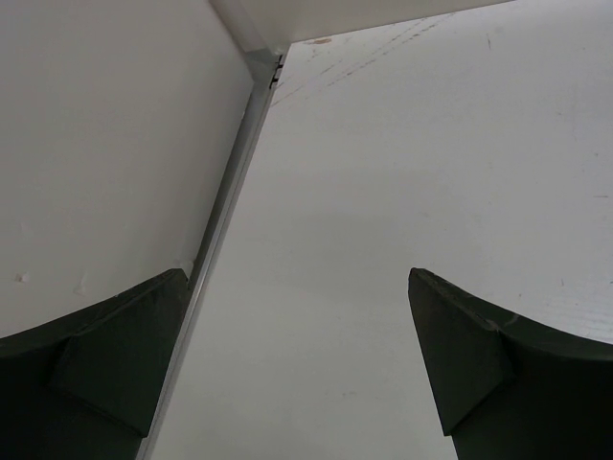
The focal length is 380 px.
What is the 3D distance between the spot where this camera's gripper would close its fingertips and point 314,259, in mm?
268

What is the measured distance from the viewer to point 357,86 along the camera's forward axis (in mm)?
499

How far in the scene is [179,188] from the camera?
52.9 centimetres

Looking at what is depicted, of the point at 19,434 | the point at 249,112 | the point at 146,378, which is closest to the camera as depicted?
the point at 19,434

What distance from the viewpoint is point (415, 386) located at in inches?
12.76

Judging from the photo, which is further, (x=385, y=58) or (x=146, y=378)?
(x=385, y=58)

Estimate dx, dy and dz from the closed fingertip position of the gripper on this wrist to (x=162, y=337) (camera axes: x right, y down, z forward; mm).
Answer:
(-44, 19, -22)

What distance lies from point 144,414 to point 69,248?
0.345 m

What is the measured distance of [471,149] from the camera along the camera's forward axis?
0.395 m

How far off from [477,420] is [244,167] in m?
0.491

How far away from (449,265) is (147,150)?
385 millimetres

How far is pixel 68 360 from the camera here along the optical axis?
80mm

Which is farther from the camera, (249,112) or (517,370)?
(249,112)

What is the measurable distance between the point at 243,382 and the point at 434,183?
29.0 centimetres

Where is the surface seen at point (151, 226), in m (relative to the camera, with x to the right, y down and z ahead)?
(-0.206, -0.011, 0.489)

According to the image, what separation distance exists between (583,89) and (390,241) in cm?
24.6

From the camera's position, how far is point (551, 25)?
41.7cm

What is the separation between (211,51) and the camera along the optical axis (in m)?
0.575

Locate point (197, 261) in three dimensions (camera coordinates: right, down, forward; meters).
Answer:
(-0.166, 0.038, 0.559)

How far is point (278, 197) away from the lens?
1.559ft

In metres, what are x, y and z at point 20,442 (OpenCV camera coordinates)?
(-0.054, 0.039, 0.070)

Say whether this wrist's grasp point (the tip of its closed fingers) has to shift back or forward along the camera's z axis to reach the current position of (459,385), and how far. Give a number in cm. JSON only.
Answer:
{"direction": "back", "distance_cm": 5.0}

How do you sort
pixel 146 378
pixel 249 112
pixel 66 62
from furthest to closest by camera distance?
pixel 249 112
pixel 66 62
pixel 146 378

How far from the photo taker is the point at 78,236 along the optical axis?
39.8cm

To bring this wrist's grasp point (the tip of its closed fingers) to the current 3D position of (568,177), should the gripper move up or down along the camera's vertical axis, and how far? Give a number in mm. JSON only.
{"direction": "up", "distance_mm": 70}

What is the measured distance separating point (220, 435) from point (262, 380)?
6.9cm

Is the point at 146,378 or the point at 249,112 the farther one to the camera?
the point at 249,112
